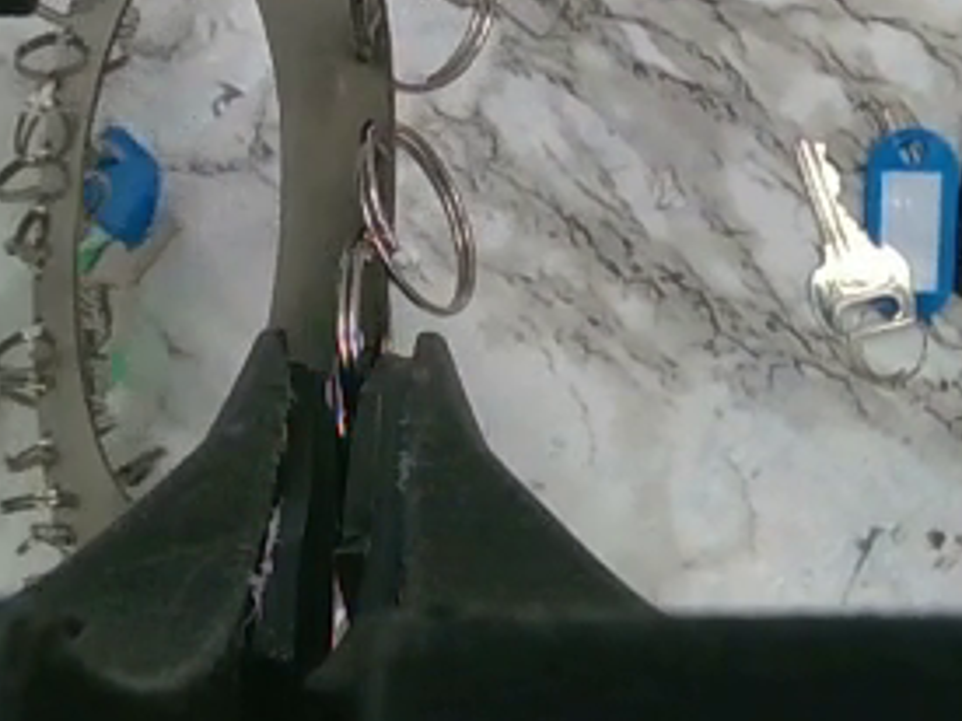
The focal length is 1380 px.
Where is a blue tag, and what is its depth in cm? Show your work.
Location: (914, 208)
Endpoints: (865, 224), (956, 224)
Span in pixels = 956 - 865 = 91 px
Real span ~ 2.2 cm
Depth = focal length * real span / span in pixels = 1380 * 2.2 / 91 = 33.4 cm
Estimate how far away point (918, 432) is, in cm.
33.7
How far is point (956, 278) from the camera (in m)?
0.339
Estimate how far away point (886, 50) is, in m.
0.358
